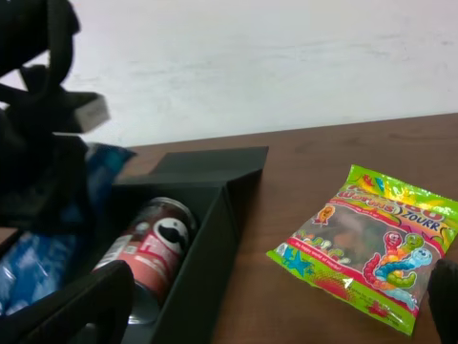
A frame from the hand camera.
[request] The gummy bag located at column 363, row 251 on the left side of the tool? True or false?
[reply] false
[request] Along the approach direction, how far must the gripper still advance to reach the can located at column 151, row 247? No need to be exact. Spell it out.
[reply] fourteen centimetres
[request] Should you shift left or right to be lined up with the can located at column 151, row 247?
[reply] left
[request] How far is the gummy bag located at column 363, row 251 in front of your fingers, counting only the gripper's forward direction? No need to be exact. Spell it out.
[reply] sixteen centimetres
